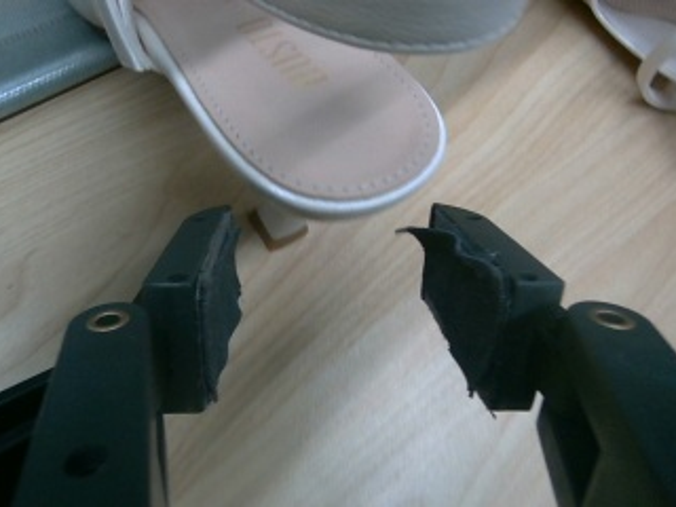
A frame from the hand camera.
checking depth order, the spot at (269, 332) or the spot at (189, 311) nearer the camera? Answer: Comparing how far the spot at (269, 332) and the spot at (189, 311) are from the camera, the nearer is the spot at (189, 311).
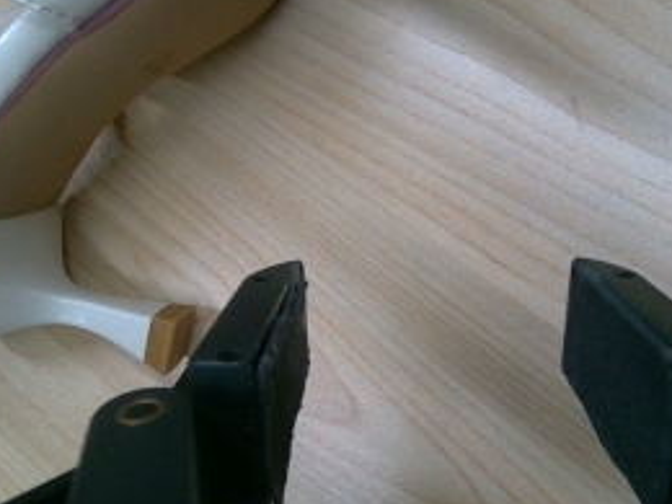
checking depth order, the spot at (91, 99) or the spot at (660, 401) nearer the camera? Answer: Comparing how far the spot at (91, 99) and the spot at (660, 401) are from the camera, the nearer is the spot at (660, 401).
